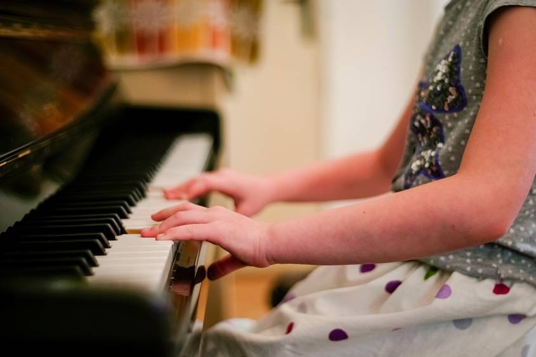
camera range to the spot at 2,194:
75.8 centimetres
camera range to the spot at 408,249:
71.4 centimetres
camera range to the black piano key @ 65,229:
73.1 centimetres
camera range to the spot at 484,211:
69.8 centimetres
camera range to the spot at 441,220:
70.2 centimetres
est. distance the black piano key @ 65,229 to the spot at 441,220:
31.2 centimetres
